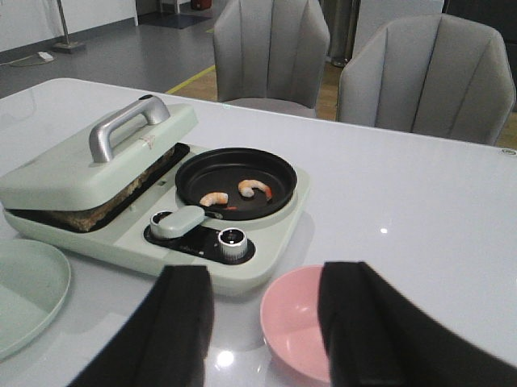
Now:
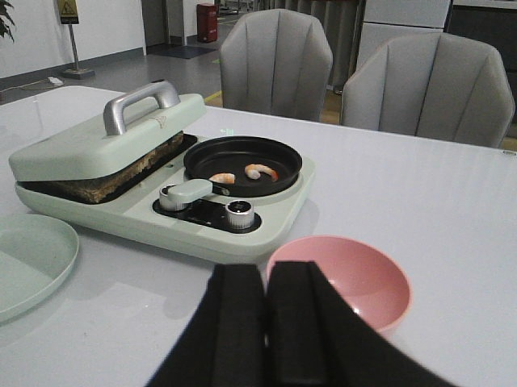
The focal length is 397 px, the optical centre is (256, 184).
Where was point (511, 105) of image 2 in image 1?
[512, 93]
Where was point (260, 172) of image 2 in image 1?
[254, 189]
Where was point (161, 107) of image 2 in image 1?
[149, 124]
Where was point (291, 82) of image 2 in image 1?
[287, 62]
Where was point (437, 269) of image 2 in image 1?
[431, 291]
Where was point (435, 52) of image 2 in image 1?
[436, 34]
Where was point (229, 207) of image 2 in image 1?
[221, 238]
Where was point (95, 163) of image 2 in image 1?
[82, 196]
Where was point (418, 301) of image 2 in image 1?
hidden
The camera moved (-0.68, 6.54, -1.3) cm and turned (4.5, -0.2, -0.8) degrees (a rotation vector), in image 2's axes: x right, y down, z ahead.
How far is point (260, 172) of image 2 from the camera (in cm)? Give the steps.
Match in image 1: (254, 189)
Lens distortion: small
Without the rotation = (254, 189) rotated by (-4.5, 0.2, 0.8) degrees = (255, 220)
Disparity in y = 220 - 172 = 48 px
Pixels from centre = 220 - 184 = 36 px
Depth = (focal length · move down - pixels from centre · move ahead) / disparity = (397 · 6.54 - 36 · (-1.3)) / 48 = (2596.38 - (-46.8)) / 48 = 2643.18 / 48 = 55.1 cm
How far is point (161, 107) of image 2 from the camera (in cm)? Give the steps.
Match in image 1: (149, 124)
Lens distortion: small
Without the rotation = (149, 124) rotated by (-4.5, 0.2, 0.8) degrees = (152, 154)
Disparity in y = 154 - 107 = 47 px
Pixels from centre = 154 - 184 = -30 px
Depth = (focal length · move down - pixels from centre · move ahead) / disparity = (397 · 6.54 - (-30) · (-1.3)) / 47 = (2596.38 - 39) / 47 = 2557.38 / 47 = 54.4 cm
